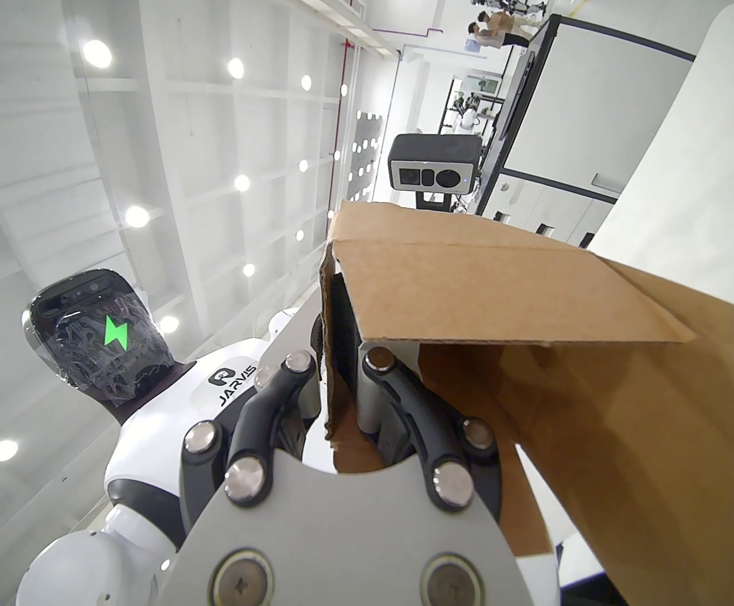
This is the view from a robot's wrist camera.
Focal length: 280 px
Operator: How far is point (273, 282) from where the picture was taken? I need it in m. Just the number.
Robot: 5.56
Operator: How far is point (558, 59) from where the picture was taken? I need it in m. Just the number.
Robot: 0.59
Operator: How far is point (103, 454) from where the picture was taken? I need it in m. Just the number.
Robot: 3.29
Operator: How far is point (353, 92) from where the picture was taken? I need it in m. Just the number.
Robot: 6.01
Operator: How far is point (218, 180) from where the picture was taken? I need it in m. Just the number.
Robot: 4.01
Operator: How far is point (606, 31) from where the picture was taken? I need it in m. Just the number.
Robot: 0.52
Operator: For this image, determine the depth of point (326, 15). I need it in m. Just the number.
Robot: 4.82
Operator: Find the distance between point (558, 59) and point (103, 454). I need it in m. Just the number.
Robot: 5.32
